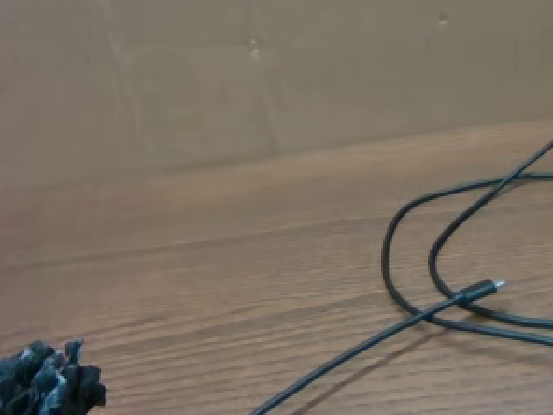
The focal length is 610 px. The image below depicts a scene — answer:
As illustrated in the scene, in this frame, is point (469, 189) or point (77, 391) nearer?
point (77, 391)

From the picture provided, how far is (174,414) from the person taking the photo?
367mm

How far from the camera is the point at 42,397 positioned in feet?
0.30

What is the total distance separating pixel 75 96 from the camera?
2.241ft

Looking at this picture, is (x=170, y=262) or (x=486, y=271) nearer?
(x=486, y=271)

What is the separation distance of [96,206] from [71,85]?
13.4cm

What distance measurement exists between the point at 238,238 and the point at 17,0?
1.139ft

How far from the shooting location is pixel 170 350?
419 millimetres

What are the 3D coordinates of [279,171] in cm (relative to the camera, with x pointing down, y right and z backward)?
(-3.7, 0.5, -62.0)

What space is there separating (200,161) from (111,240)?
148mm

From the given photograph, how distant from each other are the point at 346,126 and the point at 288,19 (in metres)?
0.12

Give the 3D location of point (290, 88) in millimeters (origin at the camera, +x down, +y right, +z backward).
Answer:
(-122, 16, -622)

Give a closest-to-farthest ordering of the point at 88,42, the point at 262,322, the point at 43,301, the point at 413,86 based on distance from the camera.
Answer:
the point at 262,322 → the point at 43,301 → the point at 413,86 → the point at 88,42

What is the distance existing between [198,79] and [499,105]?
1.017 feet

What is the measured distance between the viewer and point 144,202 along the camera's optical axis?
2.084 feet

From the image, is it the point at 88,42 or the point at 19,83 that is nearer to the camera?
the point at 88,42

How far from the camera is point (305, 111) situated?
0.63 m

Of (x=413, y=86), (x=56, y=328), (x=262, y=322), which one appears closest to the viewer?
(x=262, y=322)

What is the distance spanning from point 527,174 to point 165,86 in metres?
0.38

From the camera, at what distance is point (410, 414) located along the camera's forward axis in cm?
31.4

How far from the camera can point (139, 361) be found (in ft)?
1.37

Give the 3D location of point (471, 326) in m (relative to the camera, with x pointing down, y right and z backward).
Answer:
(0.070, 0.115, -0.348)

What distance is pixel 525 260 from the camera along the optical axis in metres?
0.39
